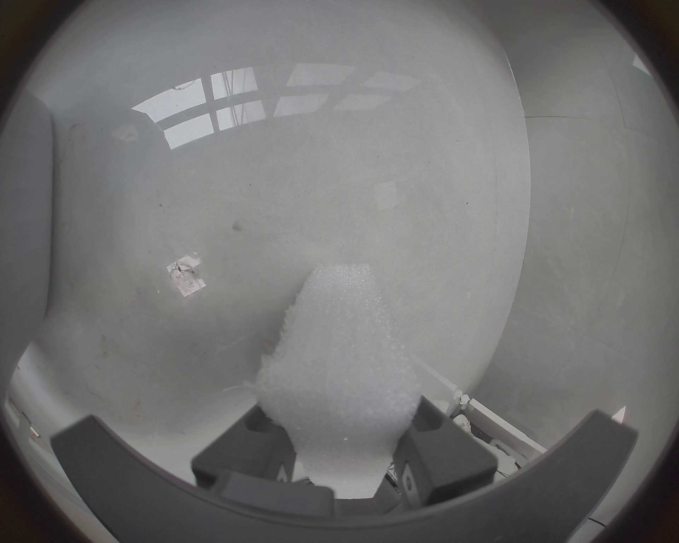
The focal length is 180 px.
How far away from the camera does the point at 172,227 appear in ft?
0.226
